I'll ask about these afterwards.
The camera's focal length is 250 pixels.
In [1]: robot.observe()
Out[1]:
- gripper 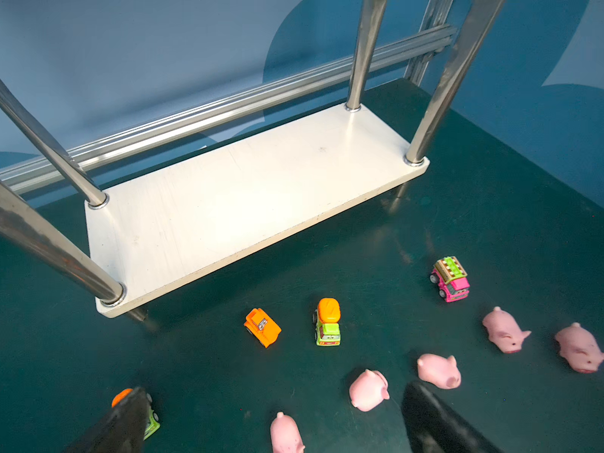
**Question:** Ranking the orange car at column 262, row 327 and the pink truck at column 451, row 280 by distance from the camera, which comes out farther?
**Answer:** pink truck

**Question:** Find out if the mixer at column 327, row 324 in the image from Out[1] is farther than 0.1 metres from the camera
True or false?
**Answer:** True

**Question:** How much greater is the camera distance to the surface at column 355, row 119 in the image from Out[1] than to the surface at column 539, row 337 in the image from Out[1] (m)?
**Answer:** 0.128

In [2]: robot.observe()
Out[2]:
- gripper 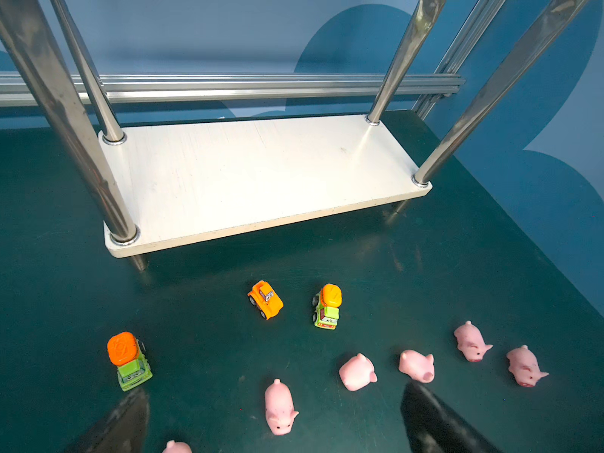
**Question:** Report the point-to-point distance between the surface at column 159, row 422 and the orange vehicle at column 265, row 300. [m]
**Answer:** 0.161

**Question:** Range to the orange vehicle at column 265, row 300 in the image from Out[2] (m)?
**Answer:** 0.312

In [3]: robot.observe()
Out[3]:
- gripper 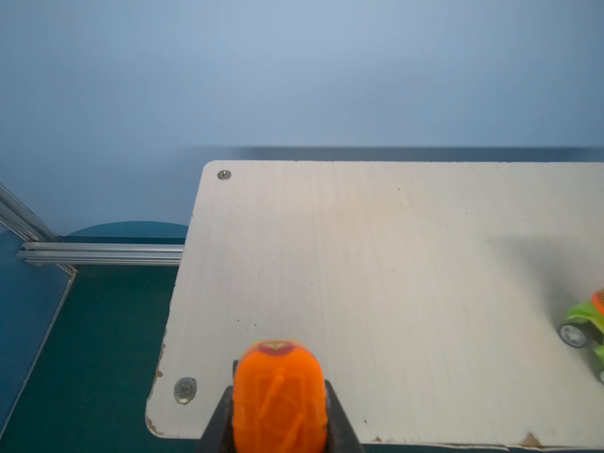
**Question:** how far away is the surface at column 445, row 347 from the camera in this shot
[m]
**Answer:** 0.149

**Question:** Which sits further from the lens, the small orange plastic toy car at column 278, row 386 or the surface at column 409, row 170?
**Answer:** surface at column 409, row 170

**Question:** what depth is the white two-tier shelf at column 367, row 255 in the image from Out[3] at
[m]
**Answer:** 0.180

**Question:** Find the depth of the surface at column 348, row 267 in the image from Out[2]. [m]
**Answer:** 0.407

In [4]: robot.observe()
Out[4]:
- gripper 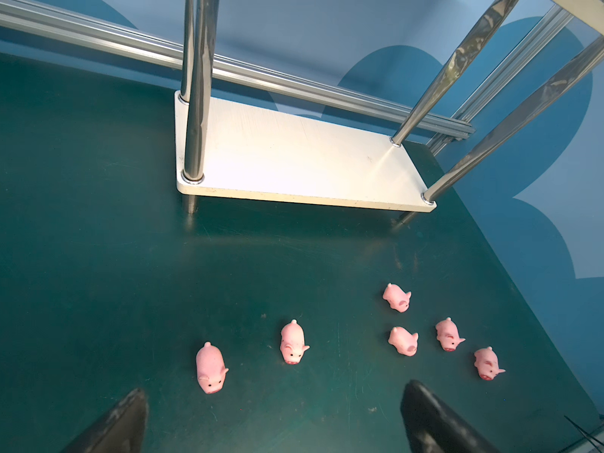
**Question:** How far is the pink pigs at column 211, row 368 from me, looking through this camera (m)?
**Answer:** 0.256

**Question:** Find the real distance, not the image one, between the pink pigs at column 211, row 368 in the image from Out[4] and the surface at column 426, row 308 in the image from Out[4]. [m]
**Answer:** 0.394

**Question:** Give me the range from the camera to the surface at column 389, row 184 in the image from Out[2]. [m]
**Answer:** 0.438

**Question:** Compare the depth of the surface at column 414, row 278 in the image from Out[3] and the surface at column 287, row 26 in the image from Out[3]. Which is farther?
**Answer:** surface at column 287, row 26 in the image from Out[3]

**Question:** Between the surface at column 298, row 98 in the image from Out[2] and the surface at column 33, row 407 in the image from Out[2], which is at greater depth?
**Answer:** surface at column 298, row 98 in the image from Out[2]

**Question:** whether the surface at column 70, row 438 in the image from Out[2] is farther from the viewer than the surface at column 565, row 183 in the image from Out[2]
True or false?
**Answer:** False

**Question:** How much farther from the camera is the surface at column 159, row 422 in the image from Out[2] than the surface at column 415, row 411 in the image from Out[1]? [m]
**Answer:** 0.147

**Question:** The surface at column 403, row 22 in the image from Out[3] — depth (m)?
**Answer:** 0.258

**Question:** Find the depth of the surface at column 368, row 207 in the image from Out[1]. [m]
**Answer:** 0.451

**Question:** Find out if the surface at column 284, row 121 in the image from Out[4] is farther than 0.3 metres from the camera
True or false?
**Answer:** True

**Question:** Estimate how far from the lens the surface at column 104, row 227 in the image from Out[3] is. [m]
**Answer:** 0.442

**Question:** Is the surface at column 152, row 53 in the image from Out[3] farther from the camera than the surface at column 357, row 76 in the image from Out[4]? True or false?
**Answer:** False

